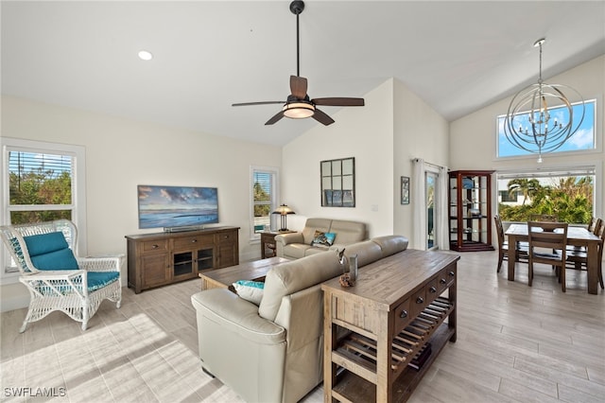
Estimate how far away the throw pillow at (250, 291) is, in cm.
197.9
